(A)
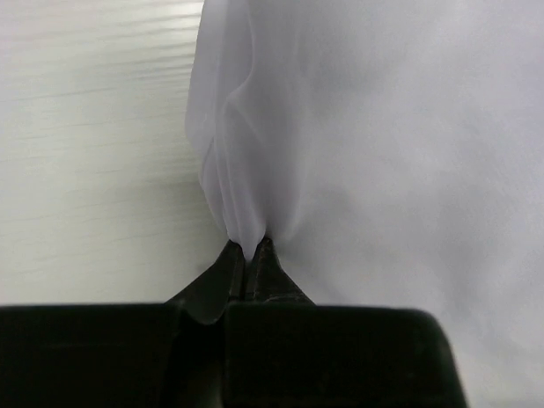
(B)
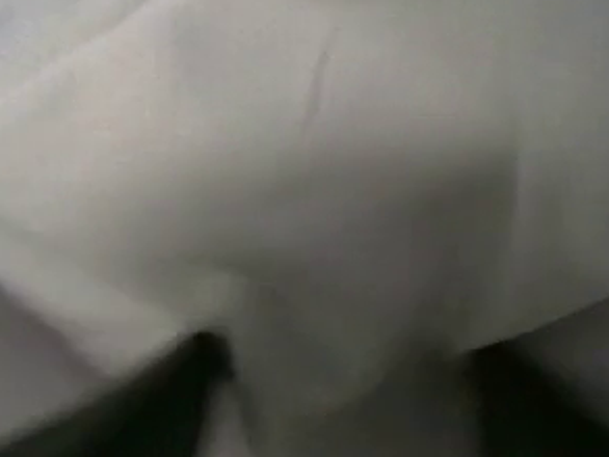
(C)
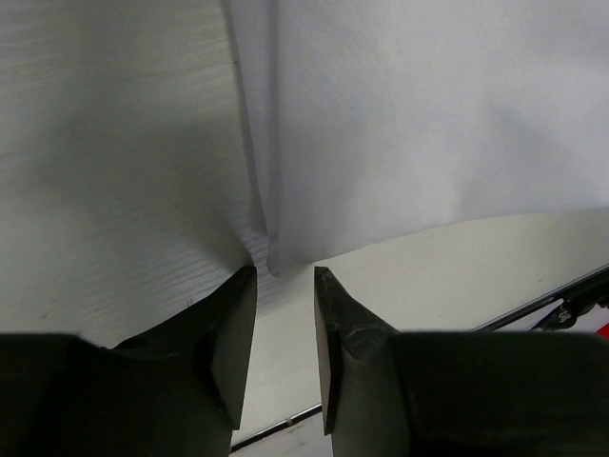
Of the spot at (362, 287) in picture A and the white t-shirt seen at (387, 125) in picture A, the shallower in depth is the white t-shirt seen at (387, 125) in picture A.
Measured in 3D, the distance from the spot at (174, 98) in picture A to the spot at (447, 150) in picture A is 11.3 centimetres.
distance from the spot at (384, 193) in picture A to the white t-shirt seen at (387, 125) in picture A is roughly 3.0 centimetres
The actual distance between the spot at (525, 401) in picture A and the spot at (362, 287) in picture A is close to 14.3 centimetres.
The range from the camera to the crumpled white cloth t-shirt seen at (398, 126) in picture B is 11.2 centimetres.
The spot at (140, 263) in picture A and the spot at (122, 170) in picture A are 4.7 centimetres apart.
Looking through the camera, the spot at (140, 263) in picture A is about 16.3 centimetres away.
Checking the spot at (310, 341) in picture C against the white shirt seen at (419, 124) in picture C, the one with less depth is the white shirt seen at (419, 124) in picture C.
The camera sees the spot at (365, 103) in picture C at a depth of 11.5 centimetres.
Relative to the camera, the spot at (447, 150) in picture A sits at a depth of 14.6 centimetres.
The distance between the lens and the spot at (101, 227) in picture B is 13.0 centimetres.
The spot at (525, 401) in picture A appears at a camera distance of 21.2 centimetres.
